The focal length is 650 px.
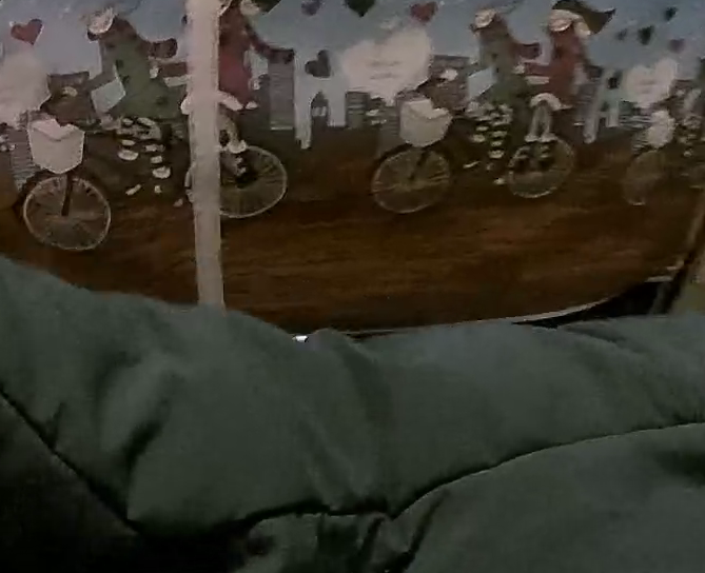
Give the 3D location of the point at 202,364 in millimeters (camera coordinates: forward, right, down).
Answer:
(134, -32, 16)

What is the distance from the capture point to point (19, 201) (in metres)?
0.604

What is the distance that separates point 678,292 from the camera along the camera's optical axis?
108.5 cm

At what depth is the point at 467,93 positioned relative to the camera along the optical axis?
2.233 ft

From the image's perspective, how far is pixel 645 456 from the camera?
0.456 feet

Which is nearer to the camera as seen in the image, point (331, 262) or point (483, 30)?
point (483, 30)

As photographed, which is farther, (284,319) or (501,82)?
(284,319)

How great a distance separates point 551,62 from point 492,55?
0.256 ft

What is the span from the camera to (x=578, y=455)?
13.5 cm

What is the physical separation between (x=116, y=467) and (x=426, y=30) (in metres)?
0.607

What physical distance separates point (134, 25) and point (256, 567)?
558 mm

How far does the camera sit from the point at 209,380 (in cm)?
13.2

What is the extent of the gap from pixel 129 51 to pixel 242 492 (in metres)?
0.546

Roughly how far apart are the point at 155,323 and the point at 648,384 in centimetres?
12.4

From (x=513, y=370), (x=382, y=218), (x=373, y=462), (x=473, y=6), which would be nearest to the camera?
(x=373, y=462)

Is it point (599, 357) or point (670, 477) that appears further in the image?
point (599, 357)

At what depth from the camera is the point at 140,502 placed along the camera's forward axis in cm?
11.4

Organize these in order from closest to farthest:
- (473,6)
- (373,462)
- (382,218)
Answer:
1. (373,462)
2. (473,6)
3. (382,218)

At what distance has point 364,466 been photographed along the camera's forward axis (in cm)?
13.2

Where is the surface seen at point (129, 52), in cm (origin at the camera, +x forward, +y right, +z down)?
(55.8, -20.7, -22.9)

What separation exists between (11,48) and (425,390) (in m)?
0.566

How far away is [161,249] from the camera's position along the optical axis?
683 millimetres

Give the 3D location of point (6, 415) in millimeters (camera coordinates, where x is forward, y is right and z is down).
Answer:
(108, -65, 21)
